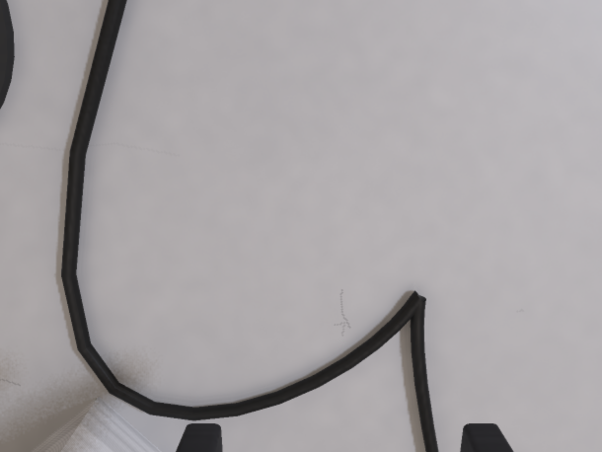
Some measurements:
camera distance: the point at (181, 83) less than the point at (534, 369)? True or false?
=> True.
Estimate the distance that separates the point at (256, 67) and the point at (128, 100). (in millimetres) Number only.
=> 46
Report the depth value at the point at (402, 157). (in millimetres) Number only.
=> 172
what is distance of the point at (256, 67) to the camera
(in millimetres) Number only.
=> 165
distance the point at (402, 157) and the point at (458, 159)
(in millimetres) Number only.
=> 20
distance from camera to the point at (458, 159) in millimetres? Number only.
=> 172
distance from camera to the point at (281, 287) in millimetres? Number only.
=> 189
If I'm looking through this camera, how far away is the point at (128, 100) in millimetres? Number only.
=> 169
